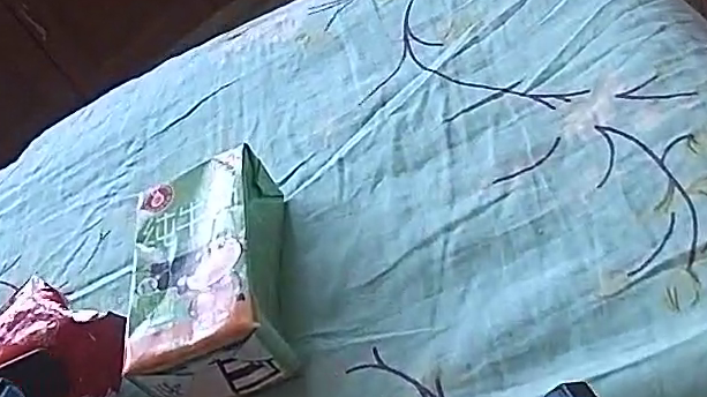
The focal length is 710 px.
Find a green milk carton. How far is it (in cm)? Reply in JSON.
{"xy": [207, 344], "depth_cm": 19.6}
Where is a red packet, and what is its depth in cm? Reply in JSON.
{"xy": [34, 323], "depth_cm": 22.0}
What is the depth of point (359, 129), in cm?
27.2
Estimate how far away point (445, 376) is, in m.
0.182
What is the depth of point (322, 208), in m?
0.254
